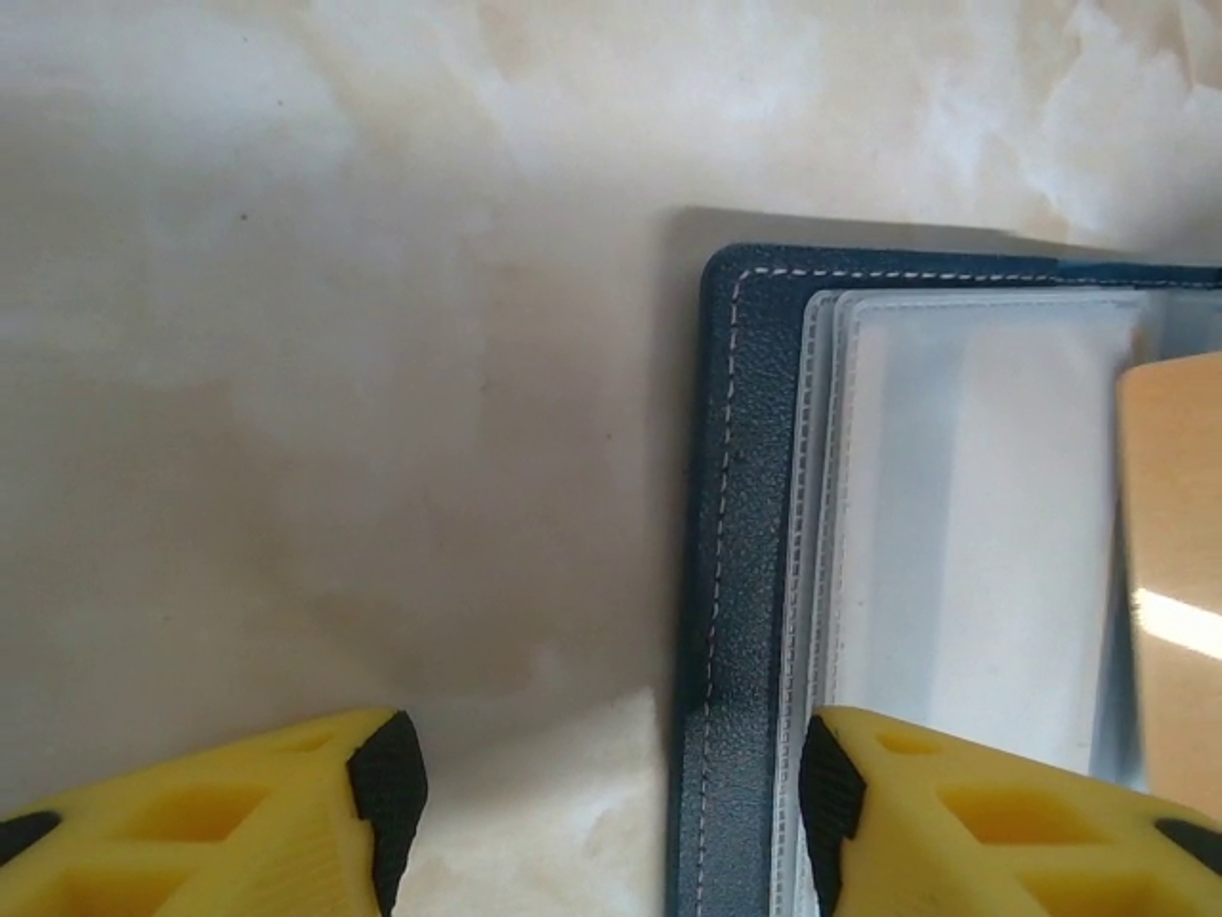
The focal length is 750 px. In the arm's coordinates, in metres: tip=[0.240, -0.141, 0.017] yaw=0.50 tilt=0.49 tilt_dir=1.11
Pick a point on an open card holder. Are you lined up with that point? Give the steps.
Open card holder: pixel (736, 574)
Going straight down, the gripper lands at: (581, 710)
Error right in the picture ≈ 0.022 m
Error up in the picture ≈ 0.017 m
Picture right, in the arm's axes = (cos(yaw), sin(yaw)) = (cos(0.50), sin(0.50)) = (0.878, 0.479)
Picture up, in the arm's axes = (-sin(yaw), cos(yaw)) = (-0.479, 0.878)
Move = error right * picture right + error up * picture up = 0.022 * (0.878, 0.479) + 0.017 * (-0.479, 0.878) = (0.011, 0.025) m
Target = tip + move = (0.240, -0.141) + (0.011, 0.025) = (0.251, -0.116) m
Distance to move = sqrt(0.011^2 + 0.025^2) = 0.027 m
Lined up (within 0.02 m)? 0.027 >= 0.02, so no
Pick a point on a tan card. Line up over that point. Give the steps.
Tan card: pixel (1177, 574)
Going straight down, the gripper lands at: (581, 710)
Error right in the picture ≈ 0.103 m
Error up in the picture ≈ 0.010 m
Picture right, in the arm's axes = (cos(yaw), sin(yaw)) = (cos(0.50), sin(0.50)) = (0.878, 0.479)
Picture up, in the arm's axes = (-sin(yaw), cos(yaw)) = (-0.479, 0.878)
Move = error right * picture right + error up * picture up = 0.103 * (0.878, 0.479) + 0.010 * (-0.479, 0.878) = (0.086, 0.058) m
Target = tip + move = (0.240, -0.141) + (0.086, 0.058) = (0.326, -0.083) m
Distance to move = sqrt(0.086^2 + 0.058^2) = 0.104 m
Lined up to begin with (within 0.02 m)? 0.104 >= 0.02, so no
